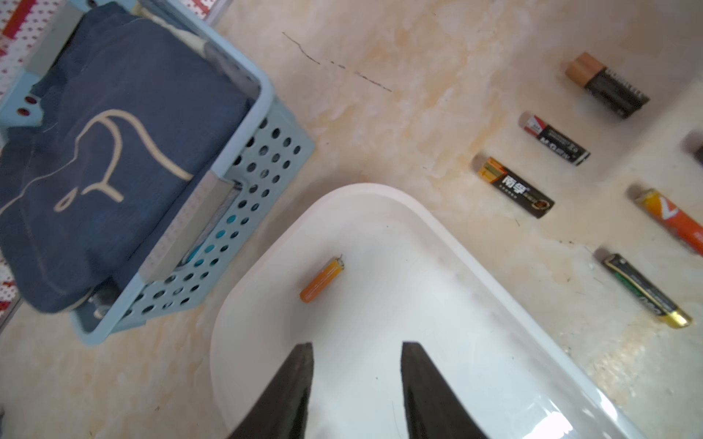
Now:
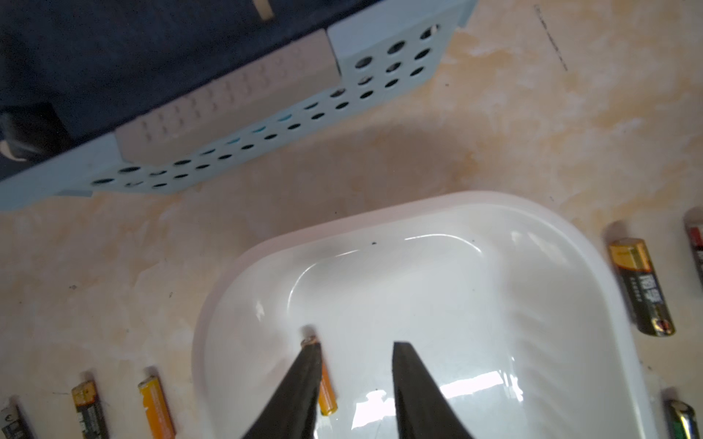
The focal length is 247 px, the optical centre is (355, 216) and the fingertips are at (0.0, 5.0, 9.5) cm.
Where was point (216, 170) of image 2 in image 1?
[215, 274]
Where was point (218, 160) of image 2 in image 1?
[211, 265]
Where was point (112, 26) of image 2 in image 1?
[126, 222]
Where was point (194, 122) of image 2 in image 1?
[169, 244]
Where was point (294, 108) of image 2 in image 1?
[232, 209]
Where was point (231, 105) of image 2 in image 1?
[182, 226]
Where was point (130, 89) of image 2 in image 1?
[142, 247]
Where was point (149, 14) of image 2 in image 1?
[138, 208]
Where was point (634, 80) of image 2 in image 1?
[433, 70]
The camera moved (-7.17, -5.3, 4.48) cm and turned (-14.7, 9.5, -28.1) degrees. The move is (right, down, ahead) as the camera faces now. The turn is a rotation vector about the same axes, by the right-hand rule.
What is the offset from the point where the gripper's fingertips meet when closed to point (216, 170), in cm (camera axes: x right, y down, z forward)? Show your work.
Match in image 1: (215, 274)
Lens distortion: small
Without the rotation = (215, 274) rotated by (14.7, -9.5, 28.1) degrees = (158, 122)
Disparity in x = 158 - 216 = -58 px
Pixels from centre = 158 - 355 = -197 px
Depth = (focal length × move right - pixels from centre × move ahead) / disparity = (247 × (-7.17) - (-197) × 4.48) / (-58) = (-1770.99 - (-882.56)) / (-58) = -888.43 / (-58) = 15.3 cm
Right of the camera = (x - centre x) × depth / focal length = (216 - 355) × 15.3 / 247 = -8.6 cm
Down from the camera = (y - centre y) × depth / focal length = (170 - 216) × 15.3 / 247 = -2.8 cm
From the fingertips = (right, down, depth) - fingertips = (-8.6, -2.8, 15.3) - (0.0, 5.0, 9.5) = (-8.6, -7.8, 5.8) cm
Would the fingertips close on that exact spot? no
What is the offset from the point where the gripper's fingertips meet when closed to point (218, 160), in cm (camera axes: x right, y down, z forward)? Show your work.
Match in image 1: (211, 265)
Lens distortion: small
Without the rotation = (211, 265) rotated by (14.7, -9.5, 28.1) degrees = (156, 110)
Disparity in x = 156 - 218 = -62 px
Pixels from centre = 156 - 355 = -199 px
Depth = (focal length × move right - pixels from centre × move ahead) / disparity = (247 × (-7.17) - (-199) × 4.48) / (-62) = (-1770.99 - (-891.52)) / (-62) = -879.47 / (-62) = 14.2 cm
Right of the camera = (x - centre x) × depth / focal length = (218 - 355) × 14.2 / 247 = -7.9 cm
Down from the camera = (y - centre y) × depth / focal length = (160 - 216) × 14.2 / 247 = -3.2 cm
From the fingertips = (right, down, depth) - fingertips = (-7.9, -3.2, 14.2) - (0.0, 5.0, 9.5) = (-7.9, -8.2, 4.7) cm
Would the fingertips close on that exact spot? no
